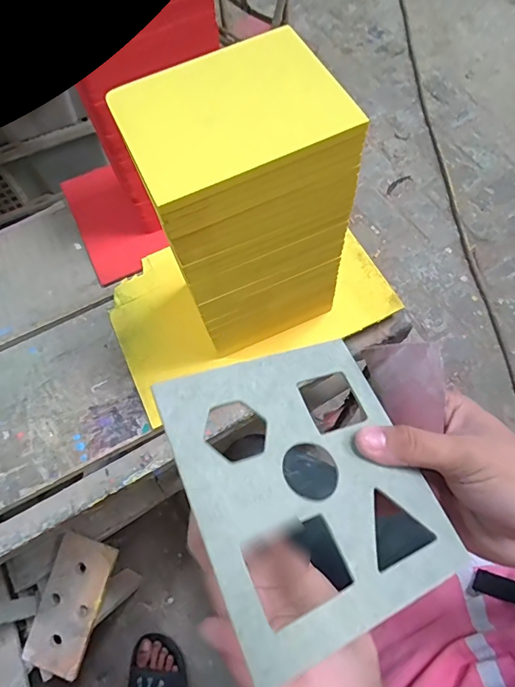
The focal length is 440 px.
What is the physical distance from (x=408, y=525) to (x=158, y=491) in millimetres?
598

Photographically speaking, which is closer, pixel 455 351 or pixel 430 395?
pixel 430 395

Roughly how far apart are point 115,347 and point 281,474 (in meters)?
0.35

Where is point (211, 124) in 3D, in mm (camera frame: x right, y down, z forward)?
(-29, -138, 274)

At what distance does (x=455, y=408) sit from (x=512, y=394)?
1.02m

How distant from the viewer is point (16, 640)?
2.265 feet

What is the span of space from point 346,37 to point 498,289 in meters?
1.29

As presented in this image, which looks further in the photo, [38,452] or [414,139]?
[414,139]

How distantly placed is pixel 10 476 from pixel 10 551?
0.242 ft

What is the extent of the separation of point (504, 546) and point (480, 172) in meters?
1.50

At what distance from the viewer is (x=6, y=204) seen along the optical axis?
791mm

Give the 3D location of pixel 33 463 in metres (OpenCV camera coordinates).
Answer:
(-0.235, 0.126, 0.458)

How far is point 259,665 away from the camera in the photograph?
16.5cm

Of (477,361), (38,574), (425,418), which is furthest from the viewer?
(477,361)

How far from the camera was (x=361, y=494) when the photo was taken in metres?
0.22

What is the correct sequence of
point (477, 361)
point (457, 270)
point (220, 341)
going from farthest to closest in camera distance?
point (457, 270)
point (477, 361)
point (220, 341)

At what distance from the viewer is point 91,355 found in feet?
1.65

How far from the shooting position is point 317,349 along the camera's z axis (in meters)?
0.26

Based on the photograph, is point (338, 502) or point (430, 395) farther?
point (430, 395)

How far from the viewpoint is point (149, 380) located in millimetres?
486

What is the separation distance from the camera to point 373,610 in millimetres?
188

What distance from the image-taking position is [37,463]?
0.46 metres

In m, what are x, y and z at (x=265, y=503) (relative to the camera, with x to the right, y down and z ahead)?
(0.004, 0.074, 0.201)
